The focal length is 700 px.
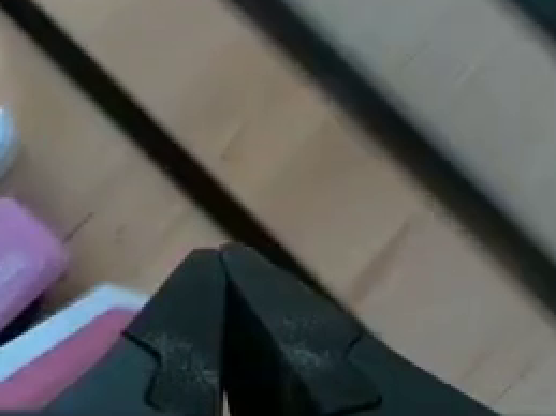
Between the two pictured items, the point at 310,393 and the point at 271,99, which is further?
the point at 271,99

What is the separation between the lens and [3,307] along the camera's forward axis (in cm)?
19.4

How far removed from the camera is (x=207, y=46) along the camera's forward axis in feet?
0.770

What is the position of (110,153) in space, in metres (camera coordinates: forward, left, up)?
(0.223, 0.055, 0.018)

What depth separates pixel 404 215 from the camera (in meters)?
0.248

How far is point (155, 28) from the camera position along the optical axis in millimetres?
231

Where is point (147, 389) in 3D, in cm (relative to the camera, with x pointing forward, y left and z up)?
(6.3, 1.2, -1.6)

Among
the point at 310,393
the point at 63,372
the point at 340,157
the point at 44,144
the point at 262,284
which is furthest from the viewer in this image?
the point at 340,157

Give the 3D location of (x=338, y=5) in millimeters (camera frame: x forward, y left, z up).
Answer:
(248, -20, 72)

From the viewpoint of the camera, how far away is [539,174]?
262 millimetres

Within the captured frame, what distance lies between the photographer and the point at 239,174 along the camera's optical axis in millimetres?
234

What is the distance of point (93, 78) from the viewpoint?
0.734 feet

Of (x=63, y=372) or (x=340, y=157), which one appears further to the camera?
(x=340, y=157)

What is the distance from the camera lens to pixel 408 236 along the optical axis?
0.247 metres

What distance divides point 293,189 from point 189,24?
0.066 metres

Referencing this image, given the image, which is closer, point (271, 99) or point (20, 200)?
point (20, 200)

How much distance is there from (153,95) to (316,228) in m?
0.070

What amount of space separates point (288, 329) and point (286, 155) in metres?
0.164

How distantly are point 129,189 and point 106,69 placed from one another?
0.041 meters

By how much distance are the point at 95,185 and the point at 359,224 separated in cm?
8.9

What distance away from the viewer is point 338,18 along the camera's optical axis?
0.813ft

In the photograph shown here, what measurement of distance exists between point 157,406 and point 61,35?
7.43 inches

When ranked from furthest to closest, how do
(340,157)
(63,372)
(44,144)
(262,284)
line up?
(340,157) > (44,144) > (63,372) > (262,284)
